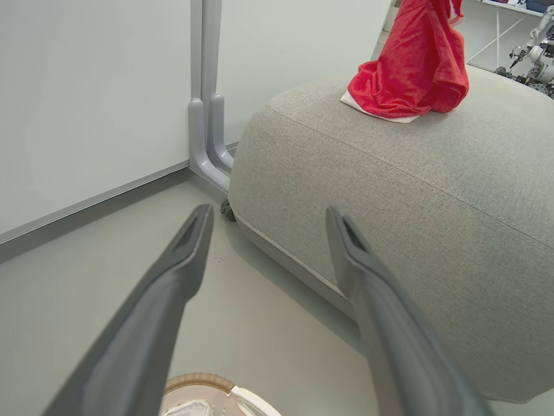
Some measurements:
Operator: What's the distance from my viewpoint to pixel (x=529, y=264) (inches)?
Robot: 11.9 inches
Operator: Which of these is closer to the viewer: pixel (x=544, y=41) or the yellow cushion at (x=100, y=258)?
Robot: not in view
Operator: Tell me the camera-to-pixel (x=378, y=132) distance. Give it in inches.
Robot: 15.2 inches
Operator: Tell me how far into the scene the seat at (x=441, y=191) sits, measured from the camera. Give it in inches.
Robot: 13.3 inches
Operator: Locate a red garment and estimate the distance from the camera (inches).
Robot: (x=411, y=74), 15.1 inches
